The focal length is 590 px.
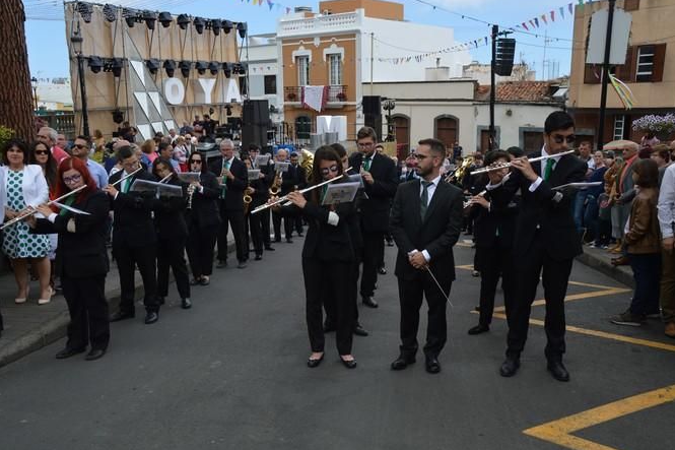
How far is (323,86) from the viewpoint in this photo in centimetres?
3773

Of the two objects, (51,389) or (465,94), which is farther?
(465,94)

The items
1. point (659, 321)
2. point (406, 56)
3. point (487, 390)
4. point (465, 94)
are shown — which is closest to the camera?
point (487, 390)

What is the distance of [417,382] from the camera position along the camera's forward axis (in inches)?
200

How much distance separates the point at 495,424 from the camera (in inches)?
172

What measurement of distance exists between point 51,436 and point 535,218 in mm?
4179

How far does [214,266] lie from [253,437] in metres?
6.06

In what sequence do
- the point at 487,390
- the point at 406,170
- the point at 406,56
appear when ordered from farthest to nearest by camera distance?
the point at 406,56 > the point at 406,170 > the point at 487,390

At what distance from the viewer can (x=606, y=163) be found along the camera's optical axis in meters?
11.1

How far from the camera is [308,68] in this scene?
38.7 meters

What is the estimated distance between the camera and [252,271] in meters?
9.63

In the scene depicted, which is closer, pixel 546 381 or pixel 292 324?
pixel 546 381

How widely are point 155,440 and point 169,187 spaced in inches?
133

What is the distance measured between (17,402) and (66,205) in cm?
181

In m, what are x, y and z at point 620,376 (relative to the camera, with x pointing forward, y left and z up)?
(5.17, -2.48, -1.32)

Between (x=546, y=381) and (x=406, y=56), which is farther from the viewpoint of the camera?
(x=406, y=56)

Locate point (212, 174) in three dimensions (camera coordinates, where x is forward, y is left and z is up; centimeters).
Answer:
(869, 185, 75)

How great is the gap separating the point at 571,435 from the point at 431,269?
5.51 ft

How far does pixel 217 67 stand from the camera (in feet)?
104

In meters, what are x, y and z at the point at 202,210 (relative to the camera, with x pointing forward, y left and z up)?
(8.66, 1.99, 0.21)

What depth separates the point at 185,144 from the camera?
15.4 meters

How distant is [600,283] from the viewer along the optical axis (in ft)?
28.1

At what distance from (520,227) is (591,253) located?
564 centimetres
